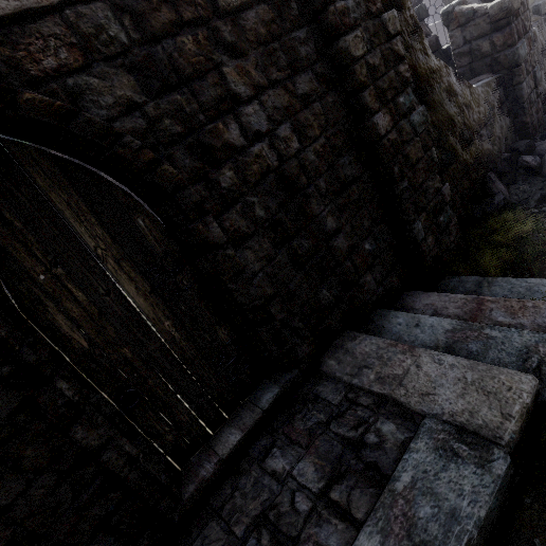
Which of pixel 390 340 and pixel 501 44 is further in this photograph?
pixel 501 44

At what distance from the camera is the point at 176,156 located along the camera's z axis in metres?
3.31

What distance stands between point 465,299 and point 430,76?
4021 millimetres

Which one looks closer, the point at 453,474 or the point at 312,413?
the point at 453,474

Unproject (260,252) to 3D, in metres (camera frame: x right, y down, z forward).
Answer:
(-0.13, -0.26, 4.02)

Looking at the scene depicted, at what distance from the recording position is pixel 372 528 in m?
2.92

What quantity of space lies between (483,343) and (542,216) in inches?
140

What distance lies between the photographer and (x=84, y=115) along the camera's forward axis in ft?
9.15

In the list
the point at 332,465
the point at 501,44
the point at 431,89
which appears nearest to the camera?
the point at 332,465

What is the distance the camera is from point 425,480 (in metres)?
2.96

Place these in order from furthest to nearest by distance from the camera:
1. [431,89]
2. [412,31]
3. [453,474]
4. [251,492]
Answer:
1. [431,89]
2. [412,31]
3. [251,492]
4. [453,474]

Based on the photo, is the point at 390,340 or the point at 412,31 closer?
the point at 390,340

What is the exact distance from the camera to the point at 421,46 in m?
5.47

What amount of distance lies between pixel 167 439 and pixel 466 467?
3018 mm

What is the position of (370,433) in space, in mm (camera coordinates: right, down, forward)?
(1033, 1649, 3603)

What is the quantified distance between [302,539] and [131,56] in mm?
4558

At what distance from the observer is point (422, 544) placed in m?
2.65

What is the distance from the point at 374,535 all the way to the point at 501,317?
3.00 metres

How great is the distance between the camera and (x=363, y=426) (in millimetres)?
3701

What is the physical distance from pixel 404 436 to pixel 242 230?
2.70m

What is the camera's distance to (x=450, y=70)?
238 inches

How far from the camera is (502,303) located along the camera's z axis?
14.6 ft

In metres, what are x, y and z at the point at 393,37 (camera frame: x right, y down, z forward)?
(1.75, -3.42, 4.55)
